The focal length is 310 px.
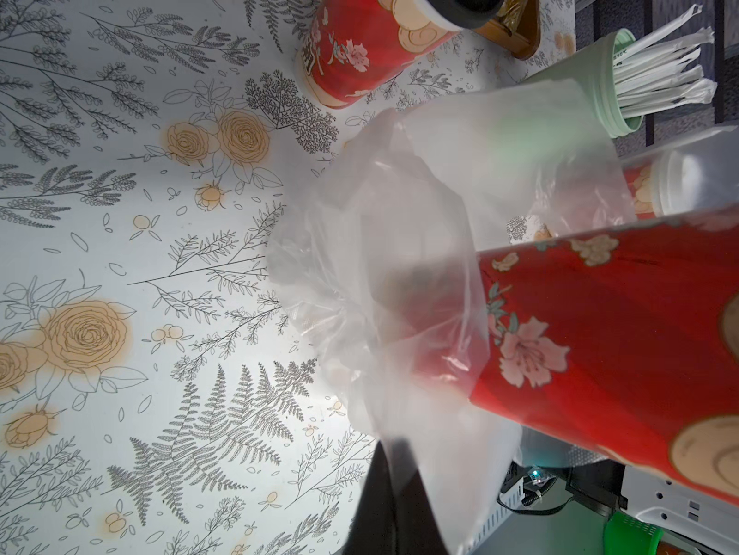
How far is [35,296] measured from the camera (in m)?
0.203

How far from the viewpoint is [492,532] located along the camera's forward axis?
456 mm

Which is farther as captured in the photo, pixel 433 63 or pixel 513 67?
pixel 513 67

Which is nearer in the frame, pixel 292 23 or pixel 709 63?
pixel 292 23

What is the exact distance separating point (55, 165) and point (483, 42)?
484 mm

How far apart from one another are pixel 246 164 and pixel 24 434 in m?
0.216

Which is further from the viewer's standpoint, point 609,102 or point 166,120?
point 609,102

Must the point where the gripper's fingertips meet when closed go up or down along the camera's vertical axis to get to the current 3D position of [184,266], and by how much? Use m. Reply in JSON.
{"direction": "up", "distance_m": 0.058}

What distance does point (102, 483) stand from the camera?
221 mm

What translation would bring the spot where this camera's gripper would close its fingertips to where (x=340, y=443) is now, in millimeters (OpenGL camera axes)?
(-34, -107, -223)

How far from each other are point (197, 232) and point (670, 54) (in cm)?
52.8

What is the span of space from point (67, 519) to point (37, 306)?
0.129 meters

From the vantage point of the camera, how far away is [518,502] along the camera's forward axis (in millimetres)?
479

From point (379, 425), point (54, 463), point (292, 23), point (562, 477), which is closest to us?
point (379, 425)

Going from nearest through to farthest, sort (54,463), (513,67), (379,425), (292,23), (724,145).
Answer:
(379,425) → (54,463) → (292,23) → (724,145) → (513,67)

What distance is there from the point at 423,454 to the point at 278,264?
0.706 ft

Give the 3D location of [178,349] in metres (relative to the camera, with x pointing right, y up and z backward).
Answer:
(-0.143, -0.051, -0.243)

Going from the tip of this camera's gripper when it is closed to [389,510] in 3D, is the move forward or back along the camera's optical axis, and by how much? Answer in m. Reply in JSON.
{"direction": "back", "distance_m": 0.027}

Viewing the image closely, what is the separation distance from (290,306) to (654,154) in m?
0.508

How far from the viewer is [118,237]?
223 mm

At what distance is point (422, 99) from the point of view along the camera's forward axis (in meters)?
0.368

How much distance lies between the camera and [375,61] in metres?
0.217

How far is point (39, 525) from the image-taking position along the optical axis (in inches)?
8.09

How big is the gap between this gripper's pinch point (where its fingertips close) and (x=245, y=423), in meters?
0.215

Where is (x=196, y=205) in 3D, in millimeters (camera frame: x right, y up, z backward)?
(-132, 52, -247)

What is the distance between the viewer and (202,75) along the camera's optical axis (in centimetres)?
24.7

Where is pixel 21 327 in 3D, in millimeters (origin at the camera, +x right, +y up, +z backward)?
(-208, -28, -200)
